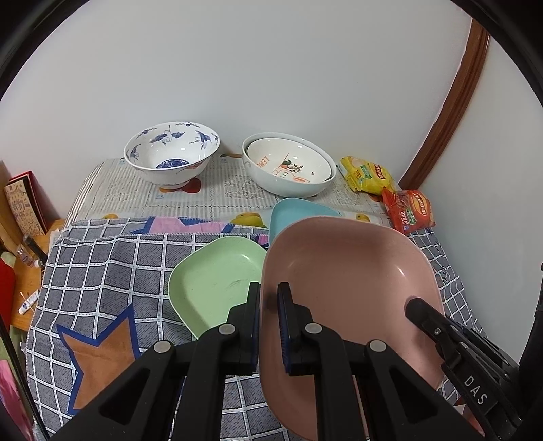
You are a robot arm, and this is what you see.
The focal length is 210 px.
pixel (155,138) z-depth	358 mm
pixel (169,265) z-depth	265 mm
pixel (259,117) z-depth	421 mm
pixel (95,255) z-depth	231 mm
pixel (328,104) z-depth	418 mm
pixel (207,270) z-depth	269 mm
